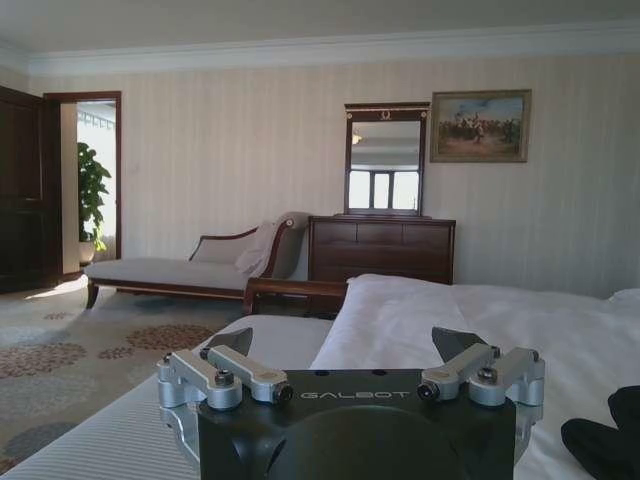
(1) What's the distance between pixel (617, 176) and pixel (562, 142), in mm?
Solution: 498 millimeters
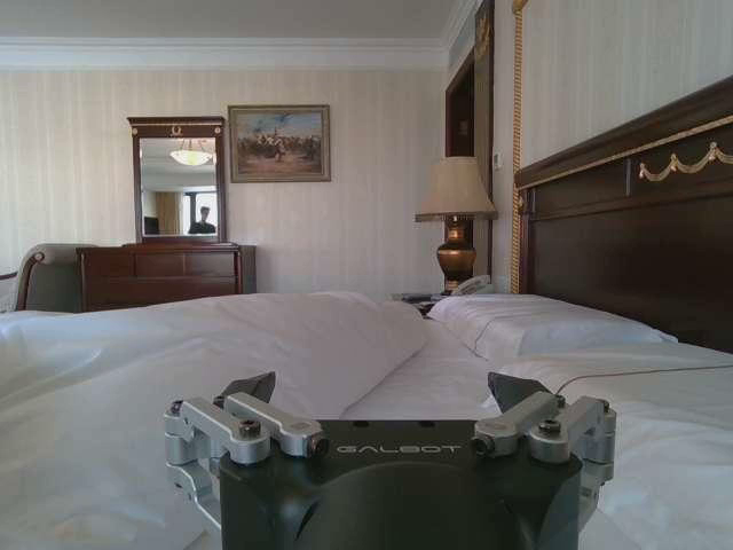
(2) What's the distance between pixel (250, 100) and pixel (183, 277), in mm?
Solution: 1471 millimeters
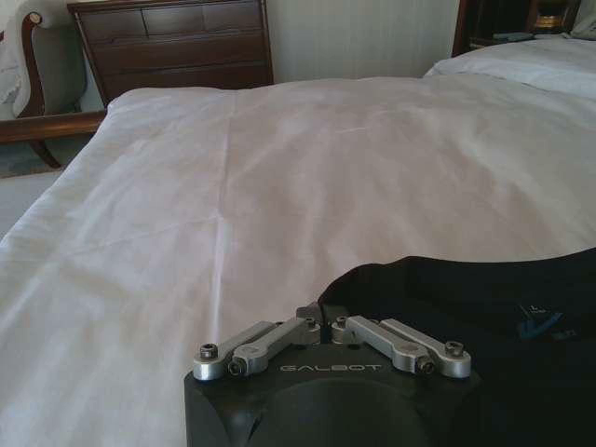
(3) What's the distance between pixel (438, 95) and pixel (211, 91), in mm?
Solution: 598 millimeters
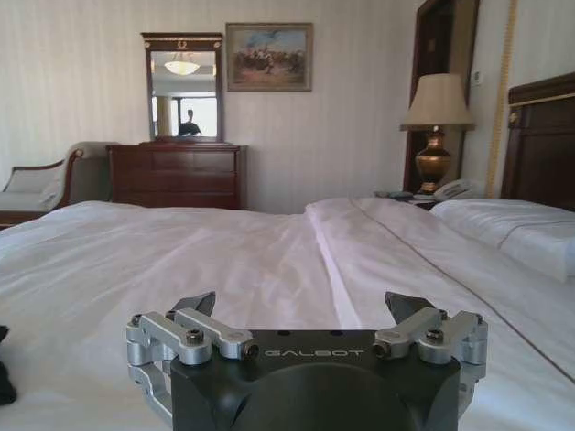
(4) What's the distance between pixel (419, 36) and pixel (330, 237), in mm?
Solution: 2857 millimeters
